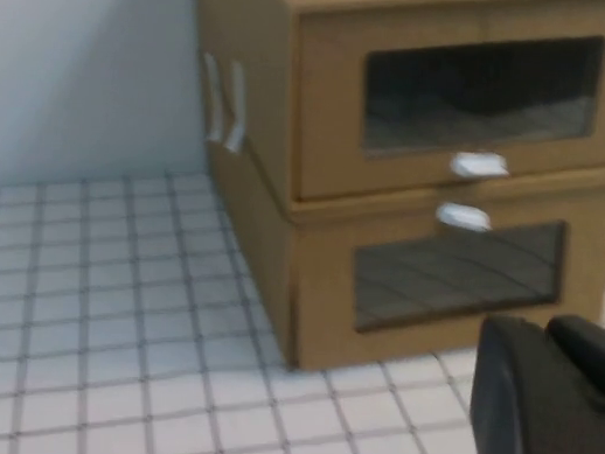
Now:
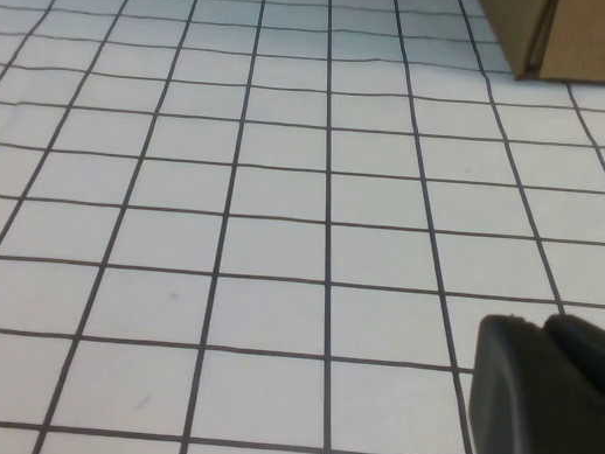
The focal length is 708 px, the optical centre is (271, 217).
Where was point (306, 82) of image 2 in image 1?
[126, 412]
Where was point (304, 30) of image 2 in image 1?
[118, 349]
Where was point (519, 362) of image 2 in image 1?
on the gripper
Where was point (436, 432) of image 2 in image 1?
out of view
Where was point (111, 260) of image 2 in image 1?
out of view
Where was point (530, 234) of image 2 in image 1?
out of view
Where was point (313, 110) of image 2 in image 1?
[134, 444]
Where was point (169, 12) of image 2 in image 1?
out of view
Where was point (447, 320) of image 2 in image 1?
out of view
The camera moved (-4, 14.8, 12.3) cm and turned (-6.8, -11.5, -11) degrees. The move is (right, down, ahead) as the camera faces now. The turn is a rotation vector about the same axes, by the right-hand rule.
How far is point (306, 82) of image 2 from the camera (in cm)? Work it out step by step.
Match in image 1: (126, 412)
Lens distortion: small
Corrected for the turn = (126, 412) rotated by (6.8, 11.5, 11) degrees = (246, 304)
Parallax in y = 304 - 82 = 222 px
Pixels from centre = 304 - 217 = 87 px
Depth = (focal length * move down - pixels from centre * move ahead) / parallax = (708 * 14.8 - 87 * 12.3) / 222 = (10478.4 - 1070.1) / 222 = 9408.3 / 222 = 42.4 cm
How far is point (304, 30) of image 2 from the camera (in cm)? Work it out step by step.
Match in image 1: (118, 349)
Lens distortion: small
Corrected for the turn = (118, 349) rotated by (6.8, 11.5, 11) degrees = (249, 245)
Parallax in y = 245 - 30 = 215 px
Pixels from centre = 245 - 217 = 28 px
Depth = (focal length * move down - pixels from centre * move ahead) / parallax = (708 * 14.8 - 28 * 12.3) / 215 = (10478.4 - 344.4) / 215 = 10134 / 215 = 47.1 cm
